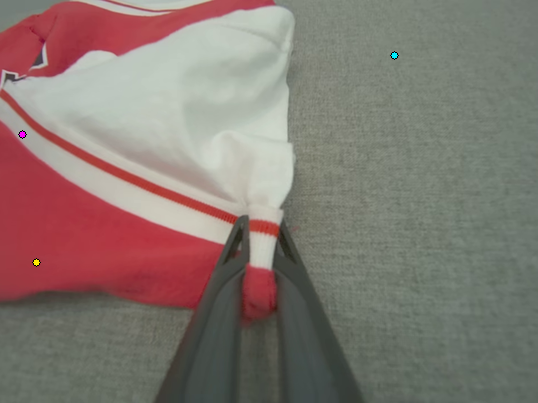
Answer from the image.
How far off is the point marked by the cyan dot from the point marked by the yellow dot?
Somewhere around 198 mm.
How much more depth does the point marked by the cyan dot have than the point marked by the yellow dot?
Just about 59 mm.
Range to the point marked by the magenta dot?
113 mm.
